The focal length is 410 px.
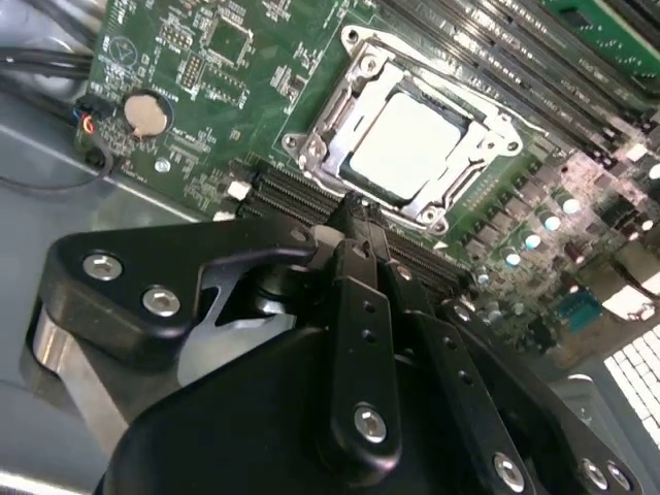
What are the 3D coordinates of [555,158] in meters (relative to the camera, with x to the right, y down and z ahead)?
(0.114, -0.044, 0.203)

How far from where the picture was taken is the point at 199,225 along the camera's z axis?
9.3 centimetres

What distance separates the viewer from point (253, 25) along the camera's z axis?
175mm

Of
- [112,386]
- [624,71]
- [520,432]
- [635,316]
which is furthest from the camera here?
[635,316]

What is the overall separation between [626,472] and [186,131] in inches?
8.09

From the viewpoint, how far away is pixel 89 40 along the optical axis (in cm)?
19.2

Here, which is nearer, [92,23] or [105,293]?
[105,293]

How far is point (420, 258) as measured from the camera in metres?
0.239

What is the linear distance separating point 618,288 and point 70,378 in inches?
9.72

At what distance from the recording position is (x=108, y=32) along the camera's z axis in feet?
0.585

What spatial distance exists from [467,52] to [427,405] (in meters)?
0.155

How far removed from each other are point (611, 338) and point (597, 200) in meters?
0.082

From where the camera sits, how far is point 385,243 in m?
0.139

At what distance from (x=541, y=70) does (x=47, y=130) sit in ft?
0.796

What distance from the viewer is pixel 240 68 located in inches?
7.28

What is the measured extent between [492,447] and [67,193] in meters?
0.203

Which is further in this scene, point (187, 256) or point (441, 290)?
point (441, 290)

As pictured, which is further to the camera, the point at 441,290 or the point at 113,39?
the point at 441,290

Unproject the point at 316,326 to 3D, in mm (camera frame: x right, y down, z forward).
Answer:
(-3, 18, 89)

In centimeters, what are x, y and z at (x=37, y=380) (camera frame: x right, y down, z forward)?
(-5.5, 2.5, 7.6)

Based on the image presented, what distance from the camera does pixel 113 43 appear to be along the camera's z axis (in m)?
0.181

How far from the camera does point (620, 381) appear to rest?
21.9 cm

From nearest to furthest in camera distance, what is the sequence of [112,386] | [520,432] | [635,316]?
[112,386] < [520,432] < [635,316]
